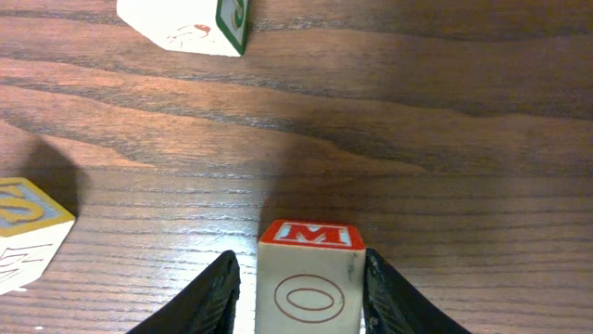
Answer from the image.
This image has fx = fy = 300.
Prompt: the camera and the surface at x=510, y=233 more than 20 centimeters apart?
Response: nope

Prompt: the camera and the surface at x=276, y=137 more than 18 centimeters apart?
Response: nope

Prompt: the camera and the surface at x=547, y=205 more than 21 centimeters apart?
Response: nope

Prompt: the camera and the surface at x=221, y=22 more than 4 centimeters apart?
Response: yep

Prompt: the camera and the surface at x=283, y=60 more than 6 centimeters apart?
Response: yep

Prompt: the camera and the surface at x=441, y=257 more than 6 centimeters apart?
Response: yep

